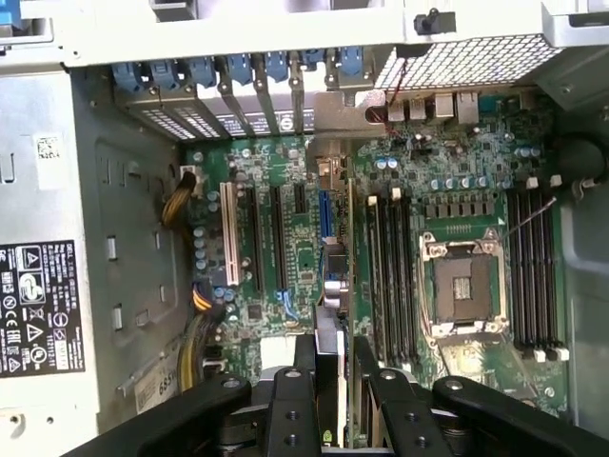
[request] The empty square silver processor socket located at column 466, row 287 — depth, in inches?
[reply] 12.8
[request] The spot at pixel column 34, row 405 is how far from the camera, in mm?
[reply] 181
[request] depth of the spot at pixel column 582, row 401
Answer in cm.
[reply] 31.3
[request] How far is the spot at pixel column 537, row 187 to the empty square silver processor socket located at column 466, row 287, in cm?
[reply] 10.3
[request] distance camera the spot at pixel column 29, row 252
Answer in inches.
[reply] 7.0
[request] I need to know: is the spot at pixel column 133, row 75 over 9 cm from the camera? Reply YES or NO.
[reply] YES
